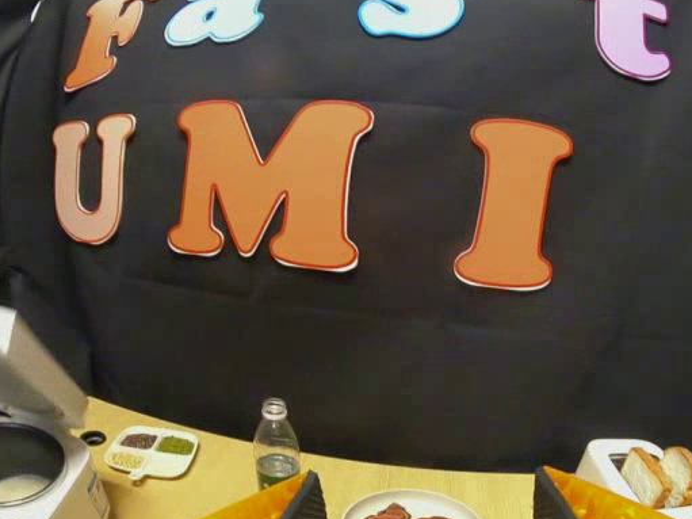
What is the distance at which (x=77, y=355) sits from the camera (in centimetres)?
80.8

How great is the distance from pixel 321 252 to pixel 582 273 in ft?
1.36

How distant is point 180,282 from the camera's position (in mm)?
749

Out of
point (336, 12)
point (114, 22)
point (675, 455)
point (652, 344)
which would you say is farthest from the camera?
point (114, 22)

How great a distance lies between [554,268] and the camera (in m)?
0.61

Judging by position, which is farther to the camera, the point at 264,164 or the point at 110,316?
the point at 110,316

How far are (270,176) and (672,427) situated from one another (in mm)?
888

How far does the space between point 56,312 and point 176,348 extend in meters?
0.37

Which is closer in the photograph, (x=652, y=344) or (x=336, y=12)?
(x=652, y=344)

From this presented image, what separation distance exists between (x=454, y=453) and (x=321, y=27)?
87.1cm

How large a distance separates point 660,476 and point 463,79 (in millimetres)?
683

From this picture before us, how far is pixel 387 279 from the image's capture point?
667mm

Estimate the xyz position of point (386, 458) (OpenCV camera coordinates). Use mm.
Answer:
(61, 404, 700)

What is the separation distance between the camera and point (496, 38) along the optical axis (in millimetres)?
596

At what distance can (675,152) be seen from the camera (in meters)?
0.55

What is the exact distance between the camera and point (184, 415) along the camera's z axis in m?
0.79

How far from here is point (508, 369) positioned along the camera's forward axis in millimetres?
640

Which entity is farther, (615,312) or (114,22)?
(114,22)

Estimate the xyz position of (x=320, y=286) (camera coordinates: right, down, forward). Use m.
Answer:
(-0.042, 0.049, 0.691)

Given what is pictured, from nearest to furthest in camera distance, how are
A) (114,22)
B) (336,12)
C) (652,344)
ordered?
(652,344) < (336,12) < (114,22)

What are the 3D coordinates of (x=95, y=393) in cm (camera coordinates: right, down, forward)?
(-60.0, 33.1, 84.2)

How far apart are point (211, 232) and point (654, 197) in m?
0.74

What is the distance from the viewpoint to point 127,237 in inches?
30.22
